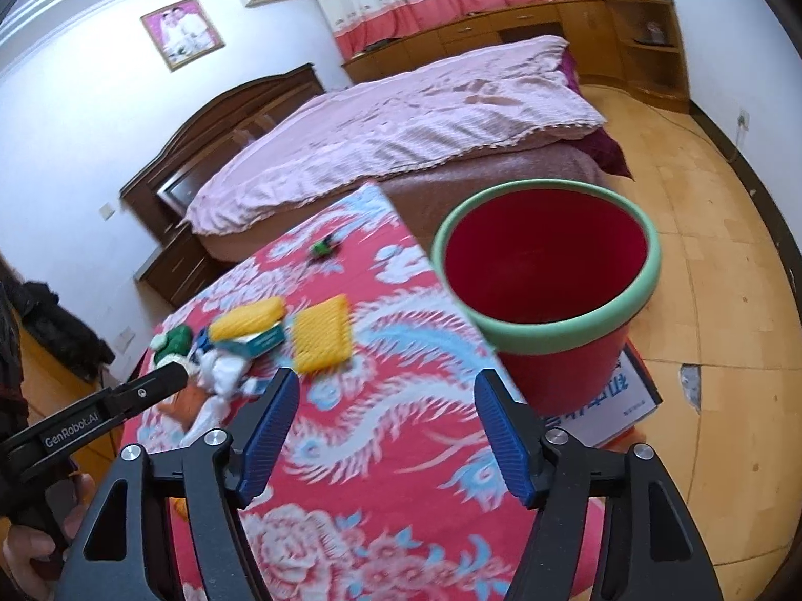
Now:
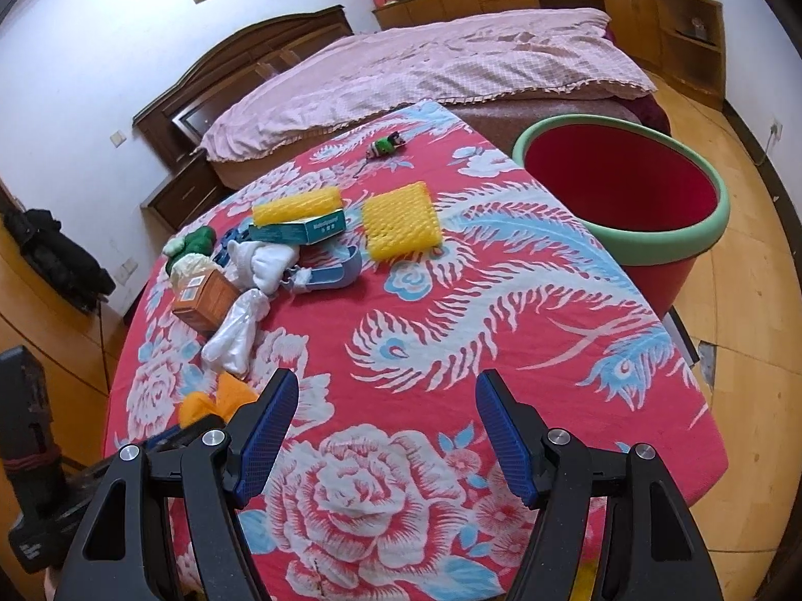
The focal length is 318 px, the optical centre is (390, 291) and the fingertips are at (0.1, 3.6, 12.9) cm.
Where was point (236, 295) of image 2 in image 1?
[205, 396]
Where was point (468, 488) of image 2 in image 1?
[355, 556]
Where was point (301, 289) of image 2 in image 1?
[250, 396]
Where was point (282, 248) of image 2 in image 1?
[235, 359]
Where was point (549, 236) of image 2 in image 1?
[439, 347]
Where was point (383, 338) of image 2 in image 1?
[304, 440]
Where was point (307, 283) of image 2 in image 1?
[253, 393]
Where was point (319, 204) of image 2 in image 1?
[258, 323]
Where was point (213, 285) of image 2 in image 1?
[186, 391]
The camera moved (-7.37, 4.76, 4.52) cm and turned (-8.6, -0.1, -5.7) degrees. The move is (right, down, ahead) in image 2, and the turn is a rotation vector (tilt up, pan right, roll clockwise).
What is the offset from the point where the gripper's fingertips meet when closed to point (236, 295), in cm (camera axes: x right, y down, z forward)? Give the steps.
Match in image 1: (205, 396)
Lens distortion: too large to triangulate
Estimated depth: about 26.6 cm
Right of the camera: about -14.0 cm
Down from the camera: about 0.4 cm
Offset = (right, down, depth) - fingertips = (-14.0, 0.4, 26.6) - (0.1, 3.6, 12.9) = (-14.1, -3.2, 13.7) cm
Would closing now pinch that exact spot? no
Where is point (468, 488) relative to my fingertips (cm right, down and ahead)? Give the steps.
Match in image 1: (355, 556)
Lens distortion: too large to triangulate
Estimated depth: about 12.5 cm
Right of the camera: about 3.7 cm
Down from the camera: about 9.3 cm
Offset = (right, down, depth) - fingertips = (3.7, 9.3, 12.5) - (0.1, 3.6, 12.9) = (3.6, 5.7, -0.4) cm
Would closing now pinch that exact spot? no
